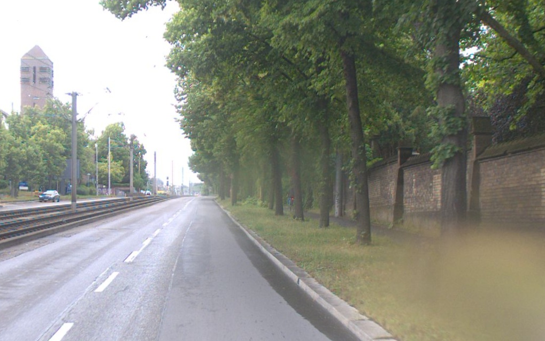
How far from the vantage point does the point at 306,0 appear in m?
19.5

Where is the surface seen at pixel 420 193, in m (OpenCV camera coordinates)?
(5.02, 0.76, 29.99)

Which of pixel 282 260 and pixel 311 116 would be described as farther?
pixel 311 116

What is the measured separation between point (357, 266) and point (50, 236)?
1395 centimetres

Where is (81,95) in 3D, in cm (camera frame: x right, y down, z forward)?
(-1214, -459, 5427)

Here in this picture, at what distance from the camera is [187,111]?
43.8m

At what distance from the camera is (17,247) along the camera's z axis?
21078 mm

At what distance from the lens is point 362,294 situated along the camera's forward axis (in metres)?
11.5

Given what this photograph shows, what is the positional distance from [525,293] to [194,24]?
58.7ft

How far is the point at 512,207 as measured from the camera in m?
21.3

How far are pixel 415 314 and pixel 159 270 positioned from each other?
7888 mm

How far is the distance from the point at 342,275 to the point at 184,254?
708cm

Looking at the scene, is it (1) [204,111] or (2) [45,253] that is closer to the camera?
(2) [45,253]

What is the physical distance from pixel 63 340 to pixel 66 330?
71cm

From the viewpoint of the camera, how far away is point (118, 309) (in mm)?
10994

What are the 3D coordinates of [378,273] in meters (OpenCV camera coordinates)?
(1.67, 1.55, 13.84)

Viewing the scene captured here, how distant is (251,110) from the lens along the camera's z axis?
37.3 m

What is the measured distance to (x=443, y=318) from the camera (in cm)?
898

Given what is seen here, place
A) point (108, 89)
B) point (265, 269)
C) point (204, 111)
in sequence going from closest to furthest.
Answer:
point (265, 269) < point (204, 111) < point (108, 89)

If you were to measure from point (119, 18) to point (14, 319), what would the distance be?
1206cm

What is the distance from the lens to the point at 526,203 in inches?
806

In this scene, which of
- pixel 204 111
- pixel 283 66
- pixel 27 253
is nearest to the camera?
pixel 27 253

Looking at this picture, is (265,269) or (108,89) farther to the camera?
(108,89)
